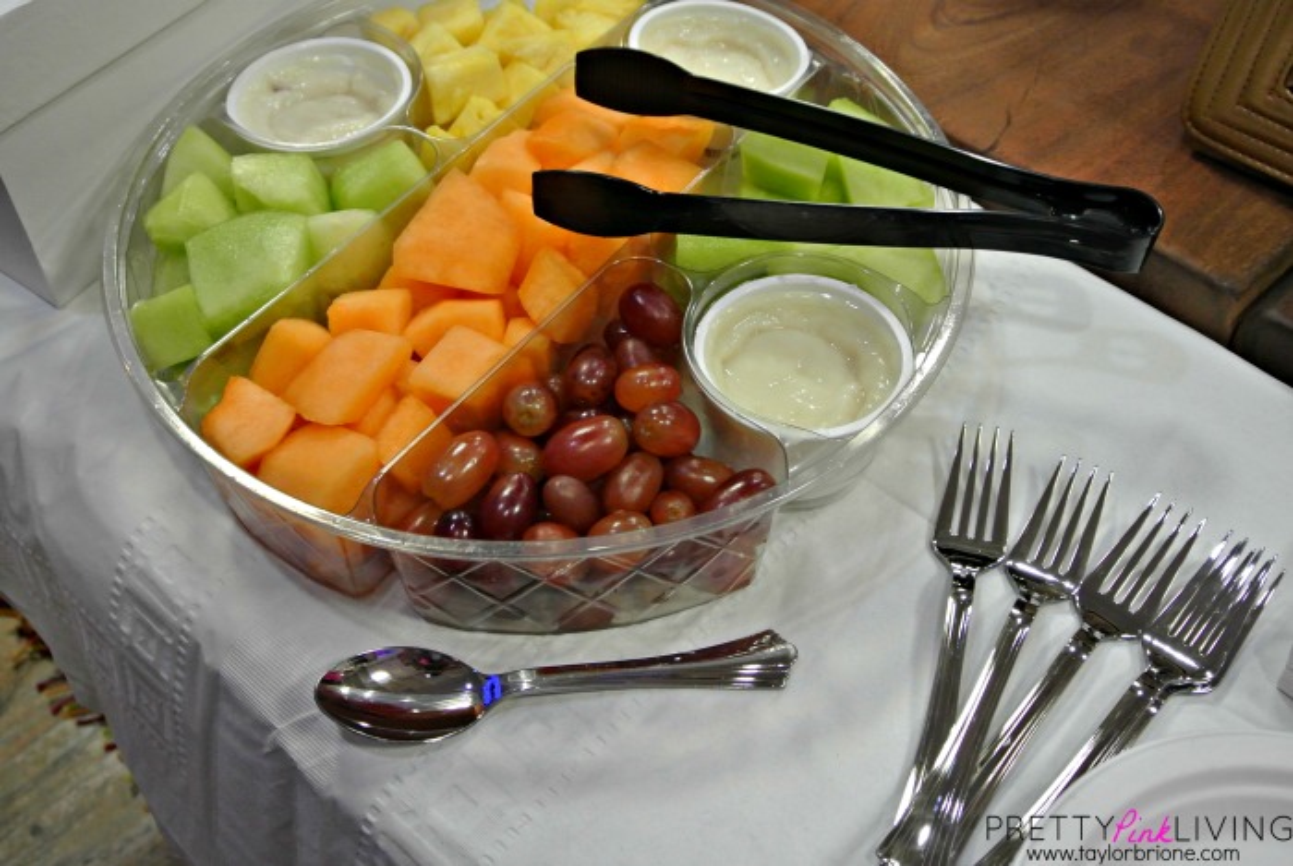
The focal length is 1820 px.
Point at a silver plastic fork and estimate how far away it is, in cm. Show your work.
Position in the image: (963, 558)
Edge pixels: (900, 813), (996, 433)
Span in the image = sqrt((996 - 900)^2 + (813 - 433)^2) = 392 px
Real span: about 12.8 cm
Depth = focal length * real span / span in the image = 1820 * 12.8 / 392 = 59.4 cm
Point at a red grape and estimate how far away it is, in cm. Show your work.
Position in the image: (586, 447)
Edge pixels: (543, 462), (627, 433)
Span in the image = sqrt((627 - 543)^2 + (462 - 433)^2) = 89 px
Real span: about 2.8 cm
Depth = focal length * real span / span in the image = 1820 * 2.8 / 89 = 57.3 cm
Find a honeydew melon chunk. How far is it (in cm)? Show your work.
Position in the image: (246, 264)
Edge pixels: (198, 305), (303, 216)
Span in the image = sqrt((303 - 198)^2 + (305 - 216)^2) = 138 px
Real span: about 4.8 cm
Depth = focal length * real span / span in the image = 1820 * 4.8 / 138 = 63.3 cm
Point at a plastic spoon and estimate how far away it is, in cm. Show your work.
Position in the image: (470, 691)
Edge pixels: (314, 698), (795, 658)
Span in the image = sqrt((795 - 314)^2 + (698 - 658)^2) = 483 px
Real span: about 14.7 cm
Depth = focal length * real span / span in the image = 1820 * 14.7 / 483 = 55.4 cm
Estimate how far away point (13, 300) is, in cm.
67.7
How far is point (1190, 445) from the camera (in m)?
0.63
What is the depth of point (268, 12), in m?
0.73
